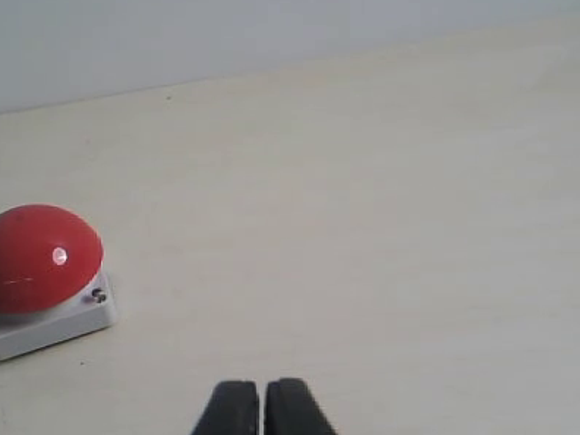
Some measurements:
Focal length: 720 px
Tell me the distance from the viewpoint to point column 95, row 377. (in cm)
~44.5 cm

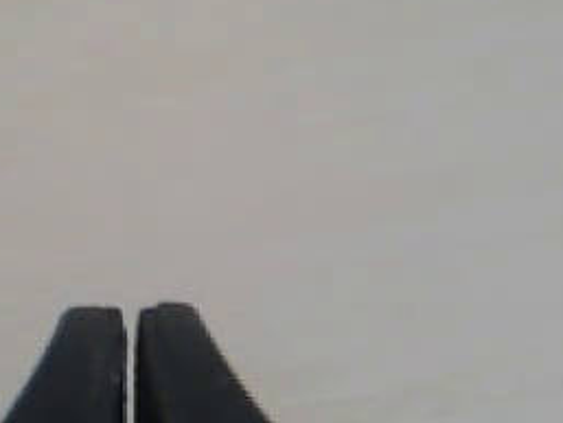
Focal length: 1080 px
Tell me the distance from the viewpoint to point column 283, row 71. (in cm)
~51.9 cm

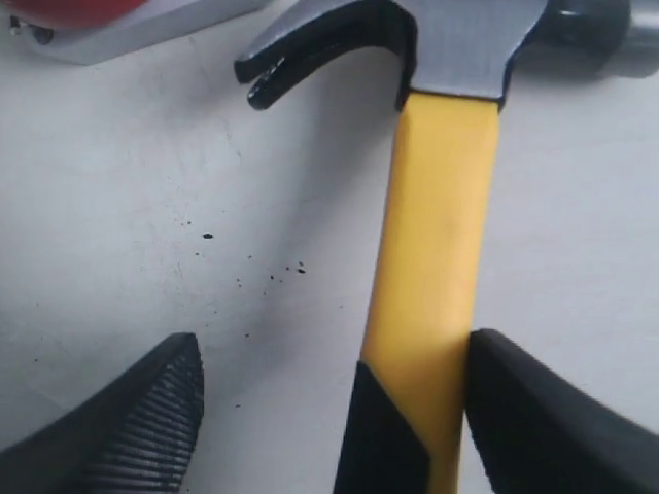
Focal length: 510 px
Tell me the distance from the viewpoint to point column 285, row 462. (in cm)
~18.0 cm

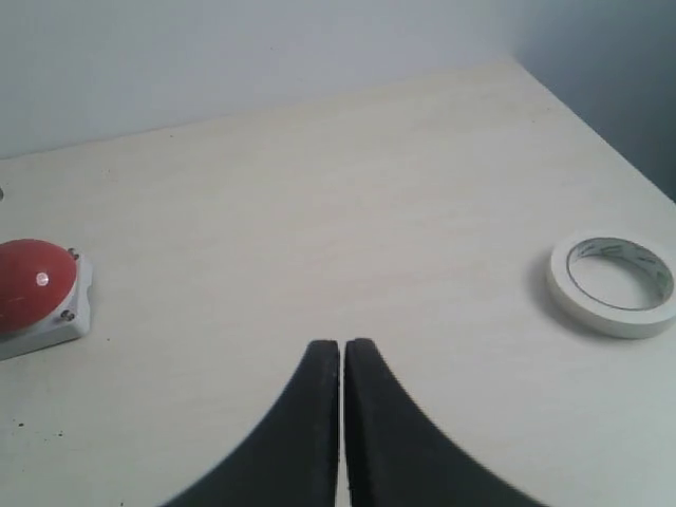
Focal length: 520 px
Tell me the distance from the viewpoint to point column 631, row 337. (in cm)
~40.0 cm

